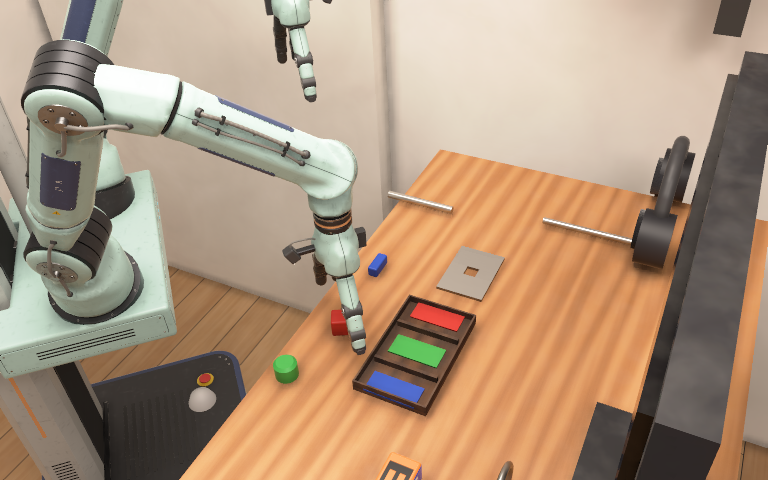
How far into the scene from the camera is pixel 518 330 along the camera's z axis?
4.071 ft

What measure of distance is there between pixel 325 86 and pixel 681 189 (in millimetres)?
959

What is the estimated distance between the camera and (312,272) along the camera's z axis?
2.44 meters

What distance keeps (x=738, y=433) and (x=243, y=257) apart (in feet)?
6.07

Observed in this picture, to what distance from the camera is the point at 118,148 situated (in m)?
2.52

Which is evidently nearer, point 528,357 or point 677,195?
point 528,357

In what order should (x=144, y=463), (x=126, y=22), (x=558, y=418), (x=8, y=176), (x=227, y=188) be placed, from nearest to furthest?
(x=558, y=418) → (x=8, y=176) → (x=144, y=463) → (x=126, y=22) → (x=227, y=188)

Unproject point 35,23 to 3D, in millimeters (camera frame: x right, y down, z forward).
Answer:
(-1131, -703, 2292)

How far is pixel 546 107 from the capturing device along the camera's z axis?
5.708 feet

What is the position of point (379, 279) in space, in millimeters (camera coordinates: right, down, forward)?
(-9, 76, 1360)

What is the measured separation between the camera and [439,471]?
103.3 centimetres

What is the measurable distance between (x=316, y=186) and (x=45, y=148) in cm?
36.1

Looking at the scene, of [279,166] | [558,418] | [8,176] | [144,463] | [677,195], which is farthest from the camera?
[144,463]

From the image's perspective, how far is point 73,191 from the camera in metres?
1.01

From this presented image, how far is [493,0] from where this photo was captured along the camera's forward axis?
1639 millimetres

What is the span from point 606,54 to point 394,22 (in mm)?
532

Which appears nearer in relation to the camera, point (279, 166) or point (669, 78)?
point (279, 166)

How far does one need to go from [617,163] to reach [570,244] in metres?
0.43

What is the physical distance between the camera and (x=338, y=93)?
1919 millimetres

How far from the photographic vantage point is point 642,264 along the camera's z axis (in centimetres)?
135.8

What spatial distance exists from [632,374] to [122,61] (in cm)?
182.1

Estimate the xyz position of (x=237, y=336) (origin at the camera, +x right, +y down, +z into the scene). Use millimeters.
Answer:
(-522, 344, 2515)

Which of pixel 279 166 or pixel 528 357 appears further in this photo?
pixel 528 357
